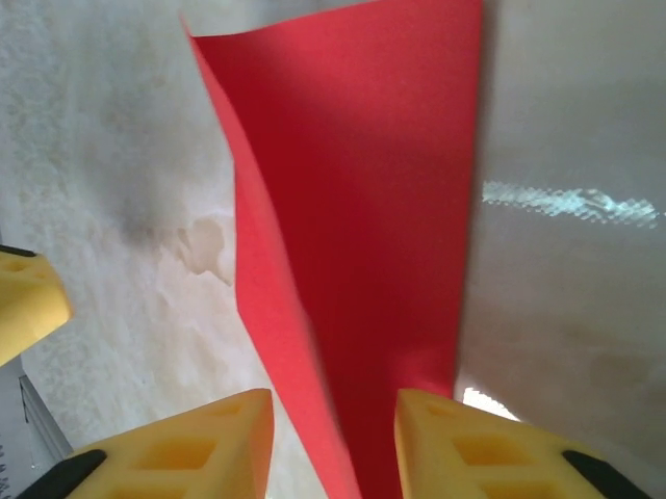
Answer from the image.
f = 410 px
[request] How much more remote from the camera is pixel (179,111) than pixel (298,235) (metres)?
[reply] 0.046 meters
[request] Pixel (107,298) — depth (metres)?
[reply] 0.275 meters
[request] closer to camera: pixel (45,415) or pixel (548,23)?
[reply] Pixel (548,23)
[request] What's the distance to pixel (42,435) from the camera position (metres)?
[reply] 0.530 meters
